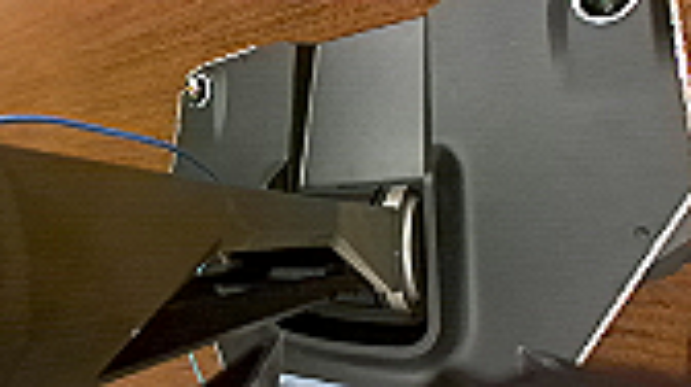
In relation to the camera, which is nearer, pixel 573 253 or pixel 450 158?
pixel 573 253

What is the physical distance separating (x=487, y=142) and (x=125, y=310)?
1.189ft

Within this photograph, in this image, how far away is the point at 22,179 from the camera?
0.103 meters

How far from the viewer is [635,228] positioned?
0.327m

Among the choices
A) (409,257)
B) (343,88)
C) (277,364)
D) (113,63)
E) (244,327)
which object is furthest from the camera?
(113,63)

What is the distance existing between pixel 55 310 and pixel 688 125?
1.470 feet

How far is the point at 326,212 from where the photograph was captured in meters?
0.255

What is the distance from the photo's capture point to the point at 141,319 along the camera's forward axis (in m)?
0.127

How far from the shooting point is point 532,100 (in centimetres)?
38.3

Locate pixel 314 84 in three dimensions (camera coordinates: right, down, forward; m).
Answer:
(-0.045, -0.161, 0.548)

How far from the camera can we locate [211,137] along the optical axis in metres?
0.566

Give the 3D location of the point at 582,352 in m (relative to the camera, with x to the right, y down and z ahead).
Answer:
(0.208, 0.140, 0.326)

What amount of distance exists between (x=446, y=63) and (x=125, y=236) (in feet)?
1.293

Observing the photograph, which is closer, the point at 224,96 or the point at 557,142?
the point at 557,142

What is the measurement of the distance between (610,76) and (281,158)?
0.377 meters

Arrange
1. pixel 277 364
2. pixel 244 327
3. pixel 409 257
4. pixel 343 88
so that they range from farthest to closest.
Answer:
1. pixel 343 88
2. pixel 409 257
3. pixel 244 327
4. pixel 277 364

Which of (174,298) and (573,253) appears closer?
(174,298)

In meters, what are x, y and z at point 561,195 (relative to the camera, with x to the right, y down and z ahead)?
(0.208, 0.002, 0.357)

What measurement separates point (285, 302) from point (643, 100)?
364 millimetres

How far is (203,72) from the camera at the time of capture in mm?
590

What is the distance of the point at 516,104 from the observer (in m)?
0.388

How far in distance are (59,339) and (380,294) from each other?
0.264 m

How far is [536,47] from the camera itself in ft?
1.279
